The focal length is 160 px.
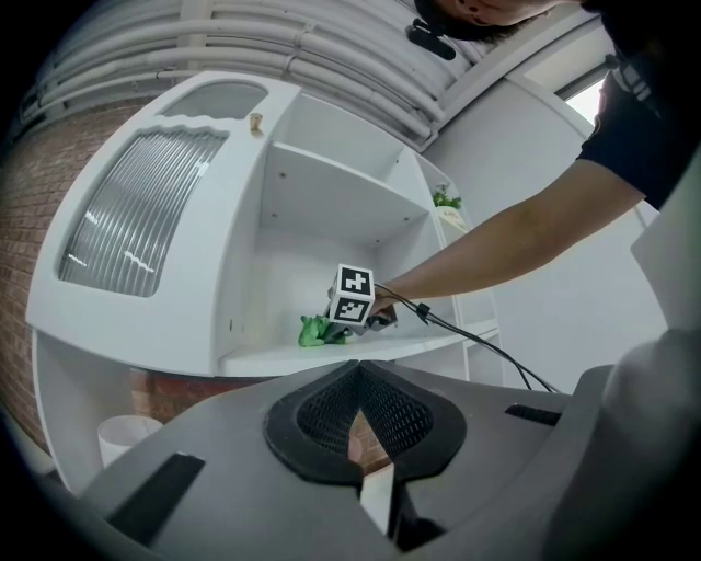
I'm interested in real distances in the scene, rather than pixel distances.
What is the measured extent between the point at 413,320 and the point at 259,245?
1.462ft

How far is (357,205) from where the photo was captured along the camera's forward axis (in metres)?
0.372

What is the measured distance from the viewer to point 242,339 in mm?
262

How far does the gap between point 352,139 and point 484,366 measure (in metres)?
0.908

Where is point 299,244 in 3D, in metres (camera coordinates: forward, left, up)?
(0.442, 0.151, 0.095)

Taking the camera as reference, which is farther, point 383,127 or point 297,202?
point 383,127

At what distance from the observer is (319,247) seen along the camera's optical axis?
18.60 inches

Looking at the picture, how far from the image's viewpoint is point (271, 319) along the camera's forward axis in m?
0.353

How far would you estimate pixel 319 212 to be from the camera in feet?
1.258

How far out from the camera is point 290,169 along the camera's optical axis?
0.862ft

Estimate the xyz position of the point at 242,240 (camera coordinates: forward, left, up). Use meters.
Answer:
(0.203, 0.155, 0.054)

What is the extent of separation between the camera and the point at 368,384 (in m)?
0.092

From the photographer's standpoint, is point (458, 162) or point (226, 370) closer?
point (226, 370)

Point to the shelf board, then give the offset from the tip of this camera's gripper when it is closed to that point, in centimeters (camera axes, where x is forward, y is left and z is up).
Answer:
[372,353], offset (8.5, -1.6, -4.0)

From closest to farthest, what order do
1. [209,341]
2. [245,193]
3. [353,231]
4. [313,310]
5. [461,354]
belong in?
[209,341] < [245,193] < [461,354] < [313,310] < [353,231]

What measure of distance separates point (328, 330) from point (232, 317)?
200 mm

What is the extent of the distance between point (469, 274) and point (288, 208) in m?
0.387

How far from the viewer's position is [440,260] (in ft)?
0.767
